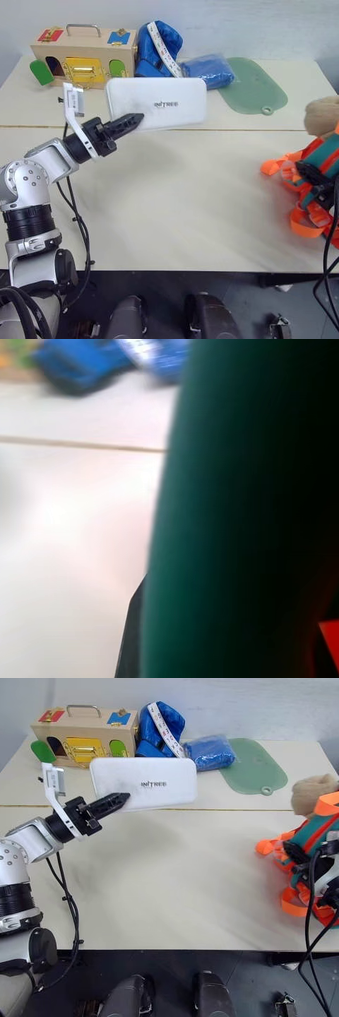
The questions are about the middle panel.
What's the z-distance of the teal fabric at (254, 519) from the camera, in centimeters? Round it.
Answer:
about 5 centimeters
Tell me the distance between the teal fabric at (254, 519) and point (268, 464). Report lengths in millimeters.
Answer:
about 10 millimeters
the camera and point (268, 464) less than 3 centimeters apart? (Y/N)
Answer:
N
